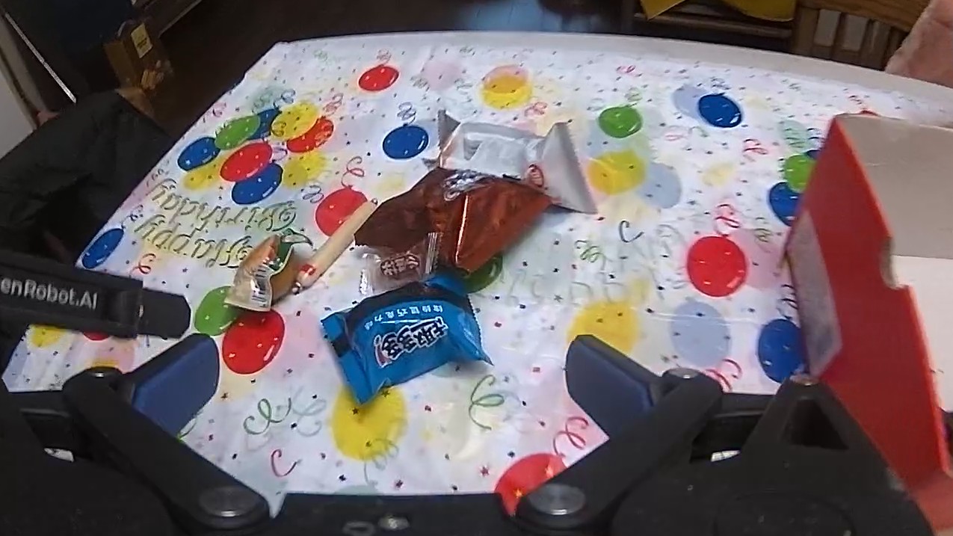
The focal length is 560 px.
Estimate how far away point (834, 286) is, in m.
0.23
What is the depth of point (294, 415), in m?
0.29
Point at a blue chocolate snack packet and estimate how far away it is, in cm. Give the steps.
Pixel: (396, 336)
Edges: (338, 359), (474, 314)
Apparent size = √((474 - 338)² + (359 - 314)²) = 143 px
Physical size ≈ 8.0 cm
Distance from the camera = focal length · physical size / apparent size = 560 · 8.0 / 143 = 31.3 cm
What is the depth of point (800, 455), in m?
0.05
